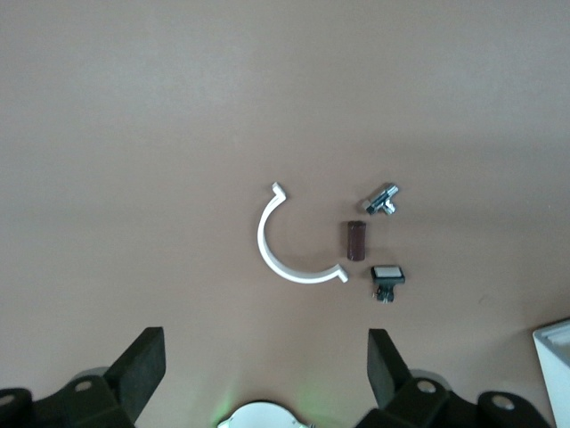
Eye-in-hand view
The range from the camera to the clip at column 274, row 261 is 582 millimetres.
Between point column 61, row 168 and point column 338, row 400, the object deeper in the scene is point column 338, row 400.
Looking through the camera, point column 528, row 72 is about 487 millimetres away.
A string stretched from point column 114, row 94 to point column 400, row 321 would measure 603 millimetres.
Relative to the camera, point column 400, row 321 sits at a depth of 618 millimetres.
From where the picture was taken, point column 385, row 340 is about 139 millimetres away.
distance from the clip at column 274, row 261 to point column 61, row 168 is roughly 379 millimetres
